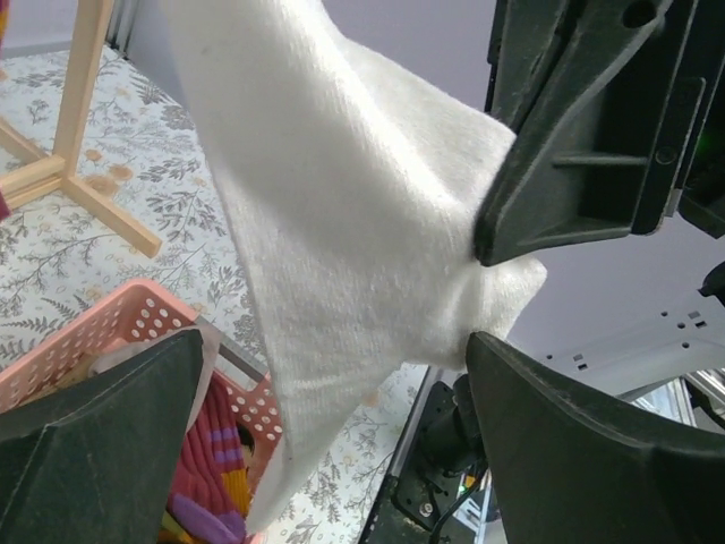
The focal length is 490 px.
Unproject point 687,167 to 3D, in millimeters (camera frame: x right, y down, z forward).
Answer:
(108, -35, 166)

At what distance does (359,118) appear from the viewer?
0.108 meters

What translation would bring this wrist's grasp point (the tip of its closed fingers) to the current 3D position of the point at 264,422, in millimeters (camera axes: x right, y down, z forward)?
(-84, 120, 301)

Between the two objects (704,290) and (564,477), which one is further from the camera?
(704,290)

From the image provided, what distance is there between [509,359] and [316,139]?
6.8 cm

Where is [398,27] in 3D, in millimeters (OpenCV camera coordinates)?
(48, -338, 676)

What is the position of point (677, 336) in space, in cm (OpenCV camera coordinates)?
(28.1, 5.7, 44.3)

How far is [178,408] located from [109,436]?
3.9 centimetres

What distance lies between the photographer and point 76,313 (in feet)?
1.496

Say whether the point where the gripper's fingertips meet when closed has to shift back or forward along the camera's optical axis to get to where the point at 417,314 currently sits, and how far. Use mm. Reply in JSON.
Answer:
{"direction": "back", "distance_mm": 26}

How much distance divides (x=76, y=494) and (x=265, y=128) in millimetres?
82

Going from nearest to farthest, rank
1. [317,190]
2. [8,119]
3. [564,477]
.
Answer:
[564,477], [317,190], [8,119]

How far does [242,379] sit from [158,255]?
0.689ft

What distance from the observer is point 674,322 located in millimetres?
450

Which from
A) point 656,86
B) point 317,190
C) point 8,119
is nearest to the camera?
point 317,190

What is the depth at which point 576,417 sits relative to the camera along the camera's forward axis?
8.4 centimetres

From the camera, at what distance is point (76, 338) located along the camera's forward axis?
0.376 m

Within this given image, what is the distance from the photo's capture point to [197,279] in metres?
0.563

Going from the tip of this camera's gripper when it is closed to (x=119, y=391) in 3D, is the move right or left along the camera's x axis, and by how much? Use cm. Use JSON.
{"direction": "left", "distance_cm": 3.9}

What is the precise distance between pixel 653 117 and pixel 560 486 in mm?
121

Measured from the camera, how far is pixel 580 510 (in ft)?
0.267

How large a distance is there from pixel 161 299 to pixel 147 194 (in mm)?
243

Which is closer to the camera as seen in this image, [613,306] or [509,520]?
[509,520]

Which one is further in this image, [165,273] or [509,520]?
[165,273]

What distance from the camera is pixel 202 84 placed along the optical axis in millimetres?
112

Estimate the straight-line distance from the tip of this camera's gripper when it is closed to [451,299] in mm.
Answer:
42

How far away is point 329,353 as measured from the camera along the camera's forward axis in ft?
0.396
